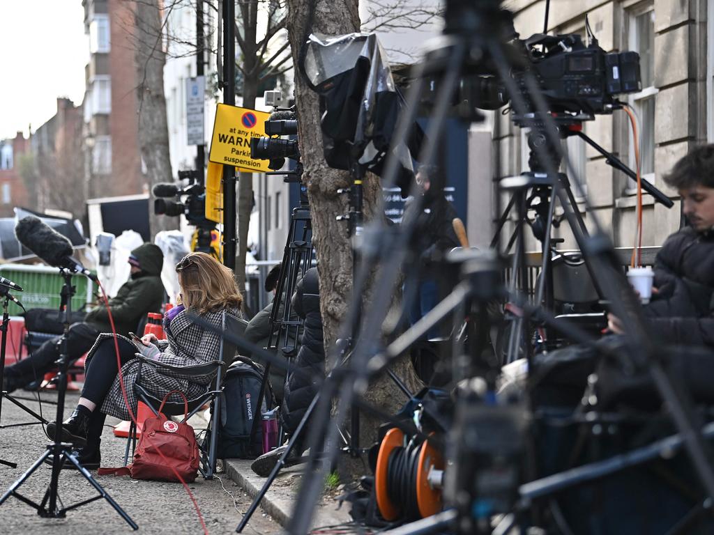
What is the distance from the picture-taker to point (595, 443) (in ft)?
22.0

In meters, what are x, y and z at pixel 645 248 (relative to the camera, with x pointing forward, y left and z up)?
(18.48, -2.23, 0.15)

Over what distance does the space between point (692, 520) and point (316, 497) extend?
1.39 metres

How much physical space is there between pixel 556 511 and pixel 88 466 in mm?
9176

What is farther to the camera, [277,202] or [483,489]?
[277,202]

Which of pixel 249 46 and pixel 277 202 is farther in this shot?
pixel 277 202

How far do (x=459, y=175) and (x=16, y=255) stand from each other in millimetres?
15762

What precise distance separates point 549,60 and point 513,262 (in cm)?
120

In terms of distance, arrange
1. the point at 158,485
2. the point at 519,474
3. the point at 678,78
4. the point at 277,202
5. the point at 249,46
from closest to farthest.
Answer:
the point at 519,474 < the point at 158,485 < the point at 678,78 < the point at 249,46 < the point at 277,202

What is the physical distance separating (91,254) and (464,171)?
12659 millimetres

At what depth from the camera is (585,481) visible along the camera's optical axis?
20.3ft

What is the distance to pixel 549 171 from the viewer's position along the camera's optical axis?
6.29 meters

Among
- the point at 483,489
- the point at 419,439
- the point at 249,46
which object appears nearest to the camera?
the point at 483,489

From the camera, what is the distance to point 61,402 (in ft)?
39.8

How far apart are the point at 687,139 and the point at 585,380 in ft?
48.7

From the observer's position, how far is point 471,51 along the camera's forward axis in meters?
5.89

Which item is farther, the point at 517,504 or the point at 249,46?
the point at 249,46

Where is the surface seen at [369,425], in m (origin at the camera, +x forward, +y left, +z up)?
(13.50, -0.07, -0.90)

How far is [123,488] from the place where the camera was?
14.6 metres

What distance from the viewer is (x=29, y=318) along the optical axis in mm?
30141

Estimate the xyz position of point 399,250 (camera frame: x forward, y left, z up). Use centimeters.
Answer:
(570, -10, 4)

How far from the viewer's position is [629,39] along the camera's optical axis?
2628cm

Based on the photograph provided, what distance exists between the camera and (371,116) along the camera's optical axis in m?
12.0
